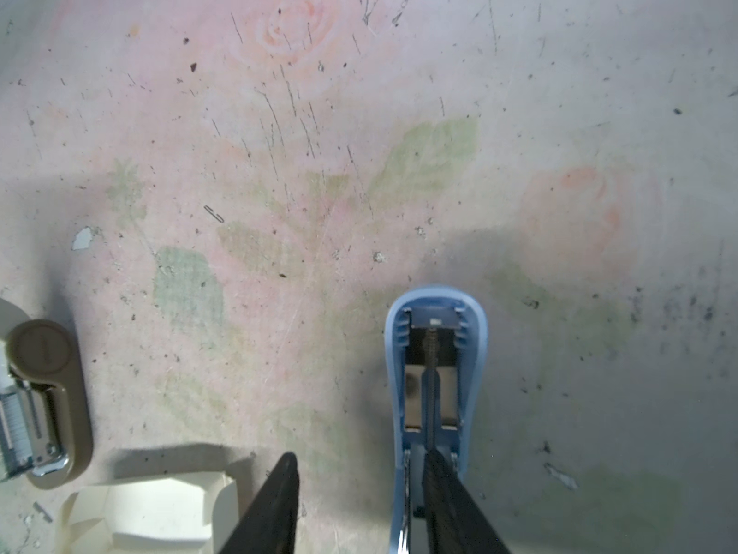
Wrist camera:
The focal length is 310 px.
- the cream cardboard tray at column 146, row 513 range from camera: 12.5 centimetres
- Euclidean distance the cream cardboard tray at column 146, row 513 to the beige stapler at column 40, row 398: 6.3 centimetres
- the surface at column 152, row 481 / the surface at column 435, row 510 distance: 10.8 centimetres
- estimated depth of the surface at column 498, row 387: 11.7 centimetres
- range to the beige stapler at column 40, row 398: 12.4 centimetres
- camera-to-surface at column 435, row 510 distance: 7.7 centimetres
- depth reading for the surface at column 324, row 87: 14.5 centimetres
